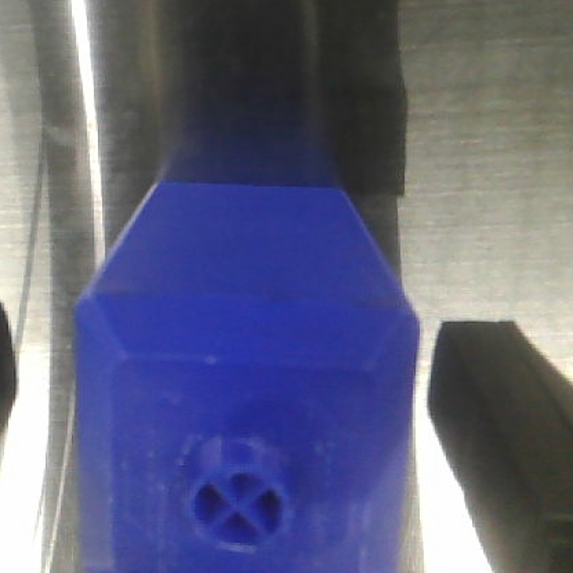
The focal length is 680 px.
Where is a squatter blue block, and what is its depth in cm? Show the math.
Pixel: (247, 325)
Endpoints: (78, 377), (412, 377)
Span in pixels = 412 - 78 = 334 px
Actual span ≈ 4.5 cm
Depth = focal length × actual span / span in pixels = 680 × 4.5 / 334 = 9.2 cm
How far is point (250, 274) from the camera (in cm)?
10.0
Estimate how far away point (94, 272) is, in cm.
16.2
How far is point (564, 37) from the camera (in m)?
0.143
